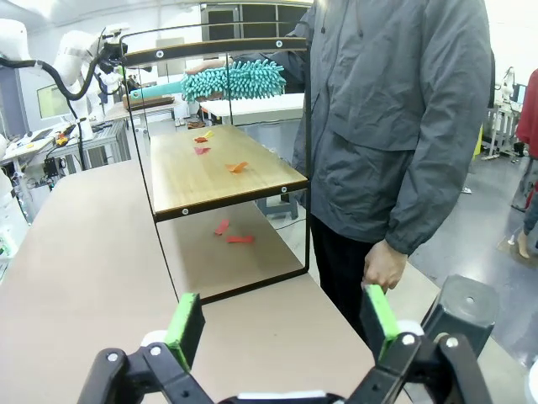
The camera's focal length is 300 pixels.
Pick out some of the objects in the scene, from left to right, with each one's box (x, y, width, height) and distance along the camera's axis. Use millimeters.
1. white table: [0, 124, 64, 98], 1786 mm
2. white table: [0, 161, 373, 243], 480 mm
3. white table: [104, 98, 78, 23], 2336 mm
4. white table: [200, 93, 104, 32], 1882 mm
5. red paper scrap: [214, 220, 15, 16], 615 mm
6. orange paper scrap: [225, 162, 23, 11], 440 mm
7. red paper scrap: [226, 236, 28, 7], 572 mm
8. white table: [387, 263, 140, 141], 862 mm

